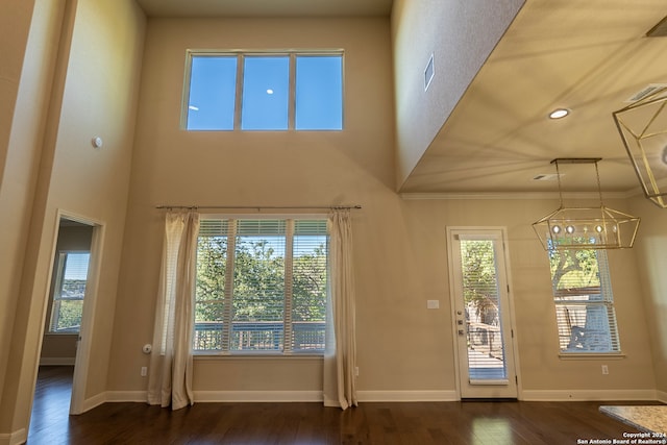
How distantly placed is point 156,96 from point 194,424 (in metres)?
4.50

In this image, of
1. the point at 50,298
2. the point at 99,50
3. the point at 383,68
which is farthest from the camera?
the point at 50,298

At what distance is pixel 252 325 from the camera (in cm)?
472

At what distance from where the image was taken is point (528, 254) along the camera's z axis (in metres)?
4.82

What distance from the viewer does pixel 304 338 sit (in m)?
4.67

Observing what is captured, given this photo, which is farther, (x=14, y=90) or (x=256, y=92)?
(x=256, y=92)

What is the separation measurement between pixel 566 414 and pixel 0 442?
5.69 meters

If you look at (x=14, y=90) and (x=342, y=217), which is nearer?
(x=14, y=90)

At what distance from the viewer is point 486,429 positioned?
360cm

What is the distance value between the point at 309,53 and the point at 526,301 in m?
4.86

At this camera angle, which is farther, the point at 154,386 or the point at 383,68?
the point at 383,68

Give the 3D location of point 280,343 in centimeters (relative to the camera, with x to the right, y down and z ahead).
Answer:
(-70, 161, 466)

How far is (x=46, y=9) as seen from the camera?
361 centimetres

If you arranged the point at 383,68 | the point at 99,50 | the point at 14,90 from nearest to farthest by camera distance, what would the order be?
the point at 14,90 → the point at 99,50 → the point at 383,68

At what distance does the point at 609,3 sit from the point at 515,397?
4.44m

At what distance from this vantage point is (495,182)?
177 inches

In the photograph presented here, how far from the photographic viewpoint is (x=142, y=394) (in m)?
4.49

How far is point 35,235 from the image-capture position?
3.41 m

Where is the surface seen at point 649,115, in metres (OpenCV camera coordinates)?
(2.36, -0.80, 2.62)

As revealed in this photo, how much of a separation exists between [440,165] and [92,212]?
13.4 feet

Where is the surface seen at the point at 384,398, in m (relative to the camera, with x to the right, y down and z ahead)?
(0.65, 2.25, 4.48)

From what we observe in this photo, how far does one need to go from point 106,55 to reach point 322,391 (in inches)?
201

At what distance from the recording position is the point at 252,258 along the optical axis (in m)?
4.88
